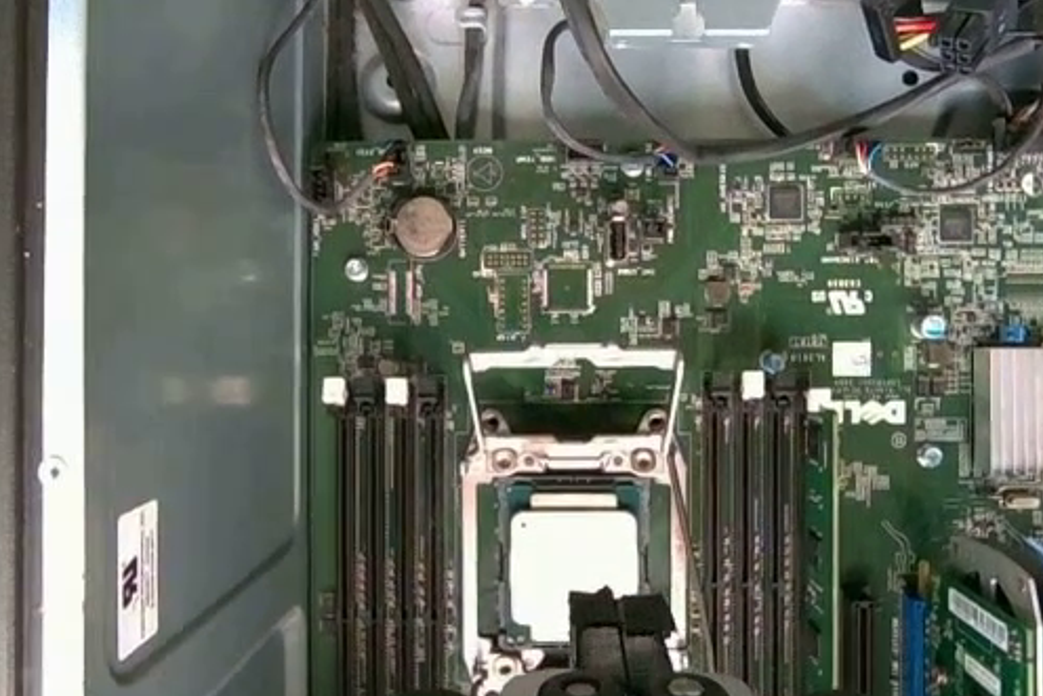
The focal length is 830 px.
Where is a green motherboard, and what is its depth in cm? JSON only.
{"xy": [957, 369], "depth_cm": 28.1}
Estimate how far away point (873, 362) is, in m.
0.282
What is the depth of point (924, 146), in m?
0.283
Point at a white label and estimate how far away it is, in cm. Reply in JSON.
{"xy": [139, 526], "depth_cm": 17.8}
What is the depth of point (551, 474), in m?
0.281
